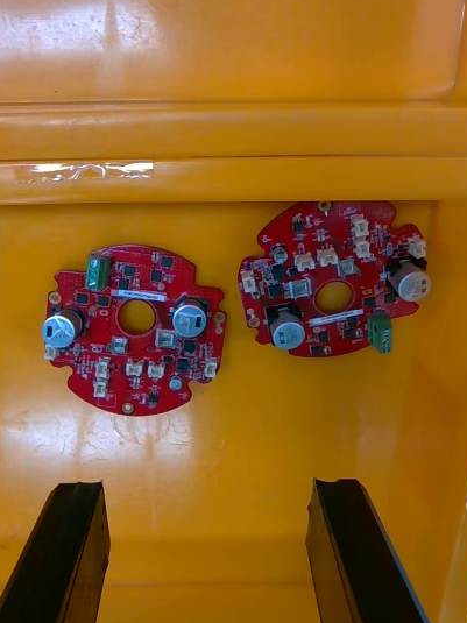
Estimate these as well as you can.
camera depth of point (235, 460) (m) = 0.280
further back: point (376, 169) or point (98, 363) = point (98, 363)
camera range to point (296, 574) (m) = 0.320
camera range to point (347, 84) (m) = 0.201
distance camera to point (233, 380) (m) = 0.257
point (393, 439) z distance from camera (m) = 0.280
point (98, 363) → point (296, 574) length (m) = 0.205
